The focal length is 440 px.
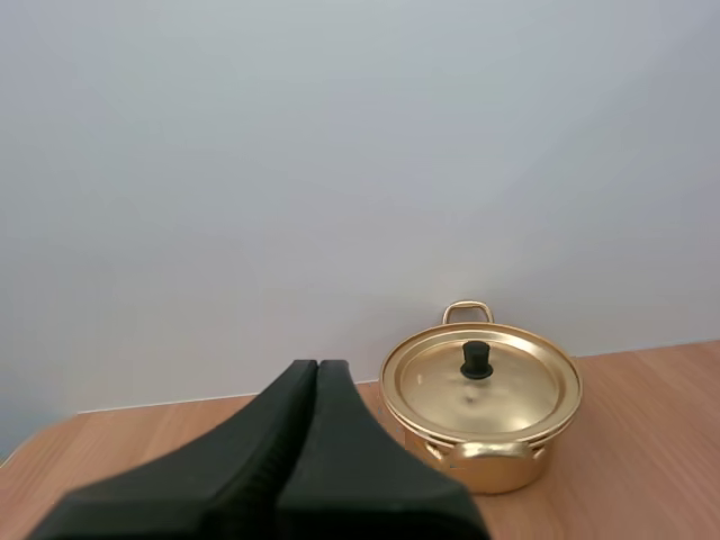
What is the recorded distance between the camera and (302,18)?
35.8cm

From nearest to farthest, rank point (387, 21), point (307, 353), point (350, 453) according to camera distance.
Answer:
point (350, 453), point (387, 21), point (307, 353)

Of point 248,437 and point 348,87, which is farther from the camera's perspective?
point 348,87

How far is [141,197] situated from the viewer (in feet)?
1.337

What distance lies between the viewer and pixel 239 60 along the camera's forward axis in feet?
1.205

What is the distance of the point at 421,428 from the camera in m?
0.326

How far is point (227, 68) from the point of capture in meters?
0.369

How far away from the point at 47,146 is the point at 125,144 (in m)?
0.068

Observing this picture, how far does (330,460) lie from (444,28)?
38.9cm

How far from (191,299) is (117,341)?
0.100 m

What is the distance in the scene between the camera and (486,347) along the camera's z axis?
37.3cm

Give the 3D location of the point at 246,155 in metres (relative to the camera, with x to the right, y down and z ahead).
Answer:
(-0.111, -0.103, 0.399)

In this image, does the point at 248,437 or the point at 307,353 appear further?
the point at 307,353

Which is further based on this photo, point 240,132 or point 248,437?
point 240,132

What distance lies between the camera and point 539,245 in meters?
0.454

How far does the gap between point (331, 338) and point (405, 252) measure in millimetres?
126

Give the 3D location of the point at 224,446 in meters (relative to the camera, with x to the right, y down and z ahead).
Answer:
(-0.023, 0.029, 0.071)

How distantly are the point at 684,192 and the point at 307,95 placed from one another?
38.6 centimetres

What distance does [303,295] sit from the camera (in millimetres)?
459

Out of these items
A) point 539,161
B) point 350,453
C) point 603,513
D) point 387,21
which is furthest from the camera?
point 539,161

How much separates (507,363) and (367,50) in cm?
30.0

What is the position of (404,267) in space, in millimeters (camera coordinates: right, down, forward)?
(37, -2, 454)

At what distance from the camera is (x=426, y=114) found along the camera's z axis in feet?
1.292
